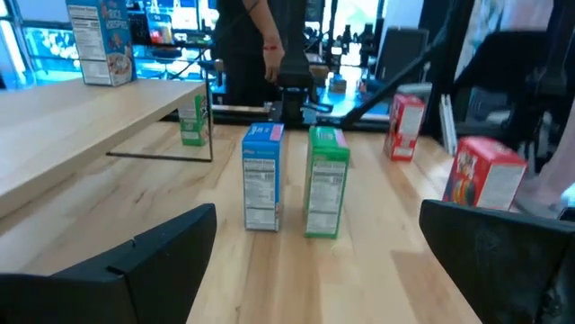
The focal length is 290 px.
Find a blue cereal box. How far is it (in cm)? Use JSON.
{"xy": [262, 154], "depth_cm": 34.0}
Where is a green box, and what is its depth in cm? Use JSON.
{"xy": [328, 149], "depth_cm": 32.9}
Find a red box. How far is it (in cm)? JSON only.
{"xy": [488, 169], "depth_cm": 33.2}
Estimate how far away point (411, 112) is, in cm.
57.5
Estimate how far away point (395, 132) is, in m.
0.608
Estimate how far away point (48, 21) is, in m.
4.010
